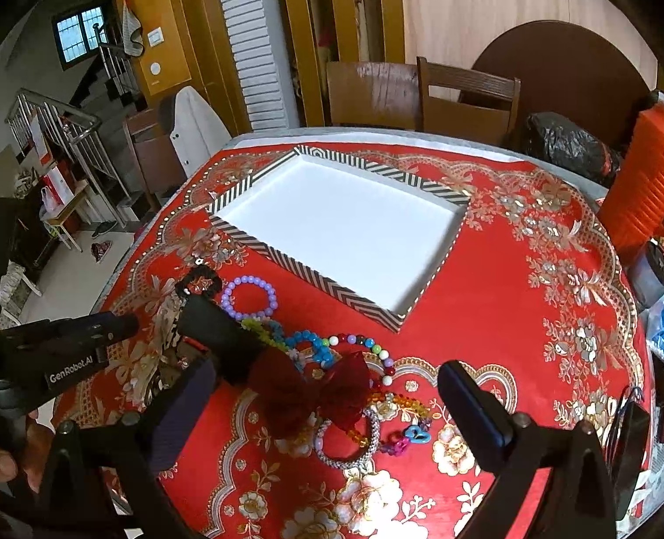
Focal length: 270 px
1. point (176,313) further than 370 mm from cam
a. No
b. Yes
a
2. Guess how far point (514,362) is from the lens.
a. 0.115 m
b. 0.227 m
b
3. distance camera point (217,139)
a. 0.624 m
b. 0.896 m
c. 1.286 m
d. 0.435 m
b
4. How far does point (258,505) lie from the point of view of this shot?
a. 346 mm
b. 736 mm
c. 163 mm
c
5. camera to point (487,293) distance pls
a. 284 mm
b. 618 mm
a
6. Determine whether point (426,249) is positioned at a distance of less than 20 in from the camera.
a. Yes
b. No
a
